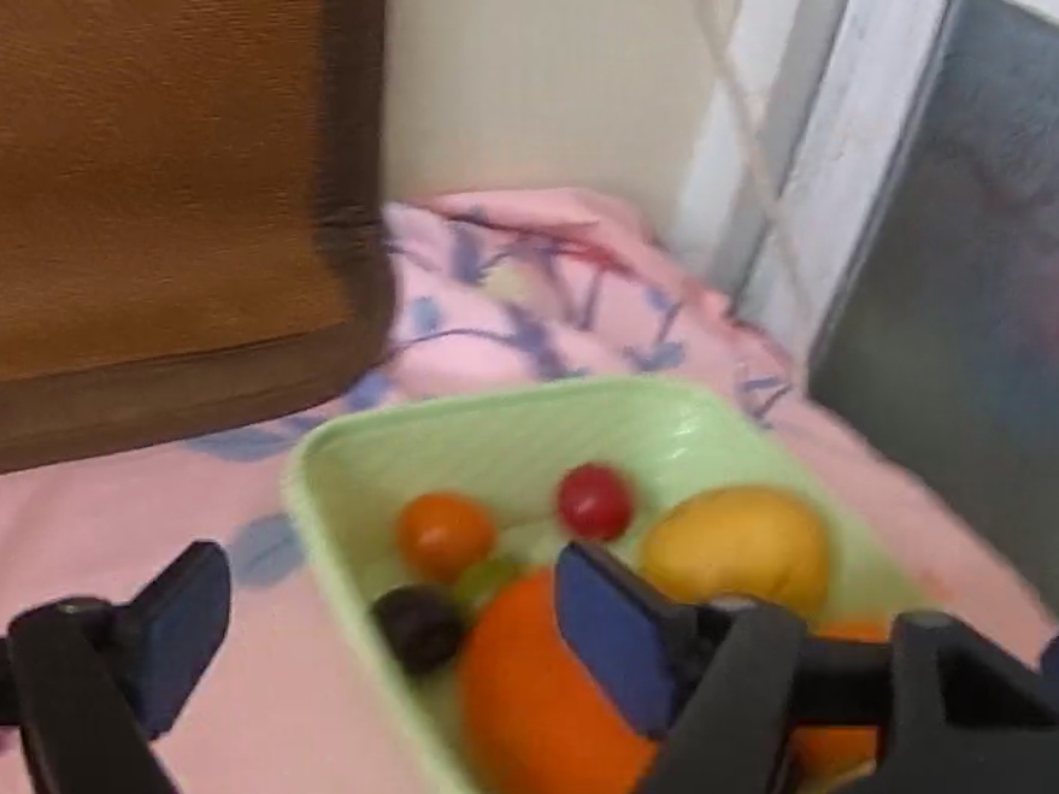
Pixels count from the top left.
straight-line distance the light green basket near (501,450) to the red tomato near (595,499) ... 3.7cm.
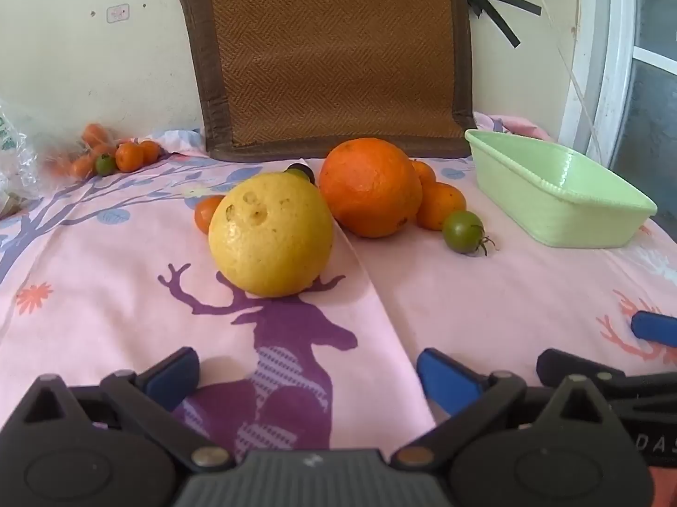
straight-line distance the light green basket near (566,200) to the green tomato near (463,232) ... 8.3cm.
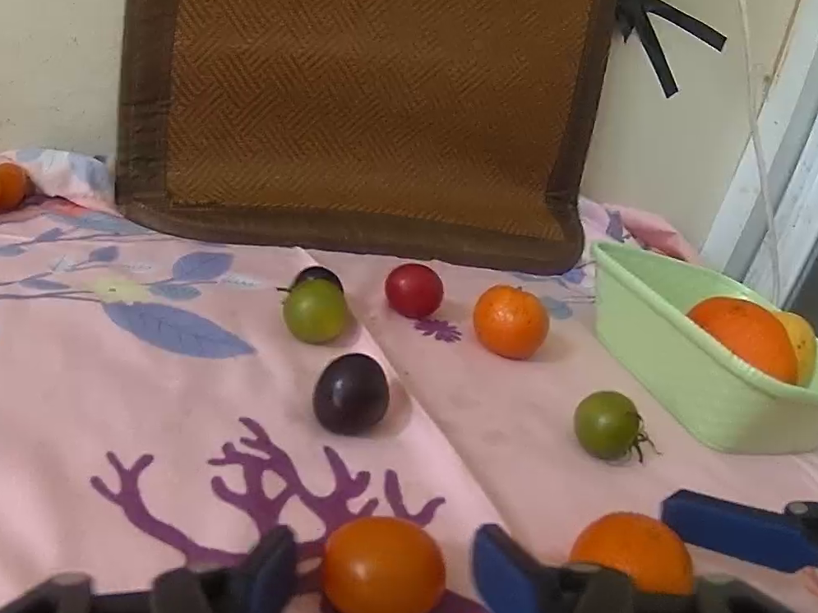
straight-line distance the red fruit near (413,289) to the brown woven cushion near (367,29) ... 22.0cm.
